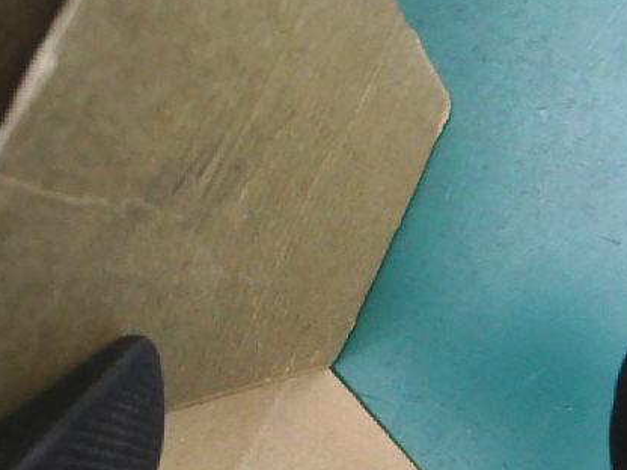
Under 0.52 meters from the camera, the point at (464, 11)? Reply YES or NO.
Answer:
YES
Distance between the point at (502, 32) and the point at (392, 134) please
Answer:
0.073 meters
How far back from the lens is the point at (24, 443)?
Answer:
0.089 meters
